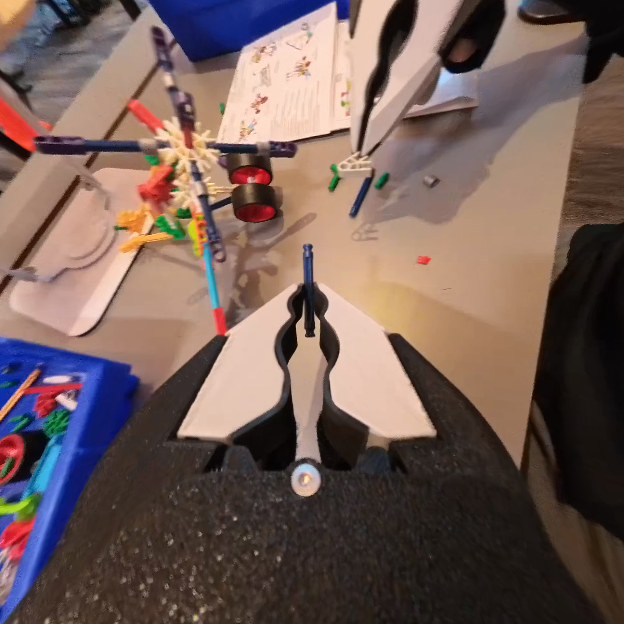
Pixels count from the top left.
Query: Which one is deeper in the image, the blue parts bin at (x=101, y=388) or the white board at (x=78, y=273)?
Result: the white board
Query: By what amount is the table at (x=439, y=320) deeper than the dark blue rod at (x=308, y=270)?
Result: 1.8 inches
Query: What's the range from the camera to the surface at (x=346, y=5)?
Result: 13.0 inches
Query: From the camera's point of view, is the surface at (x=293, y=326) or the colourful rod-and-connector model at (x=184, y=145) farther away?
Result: the colourful rod-and-connector model at (x=184, y=145)
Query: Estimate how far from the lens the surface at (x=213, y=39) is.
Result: 15.2 inches
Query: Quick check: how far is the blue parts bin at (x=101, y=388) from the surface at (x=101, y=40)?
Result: 168.0 inches
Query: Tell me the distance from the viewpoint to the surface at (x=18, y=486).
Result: 9.4 inches
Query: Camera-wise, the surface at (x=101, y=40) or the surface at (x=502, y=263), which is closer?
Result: the surface at (x=502, y=263)
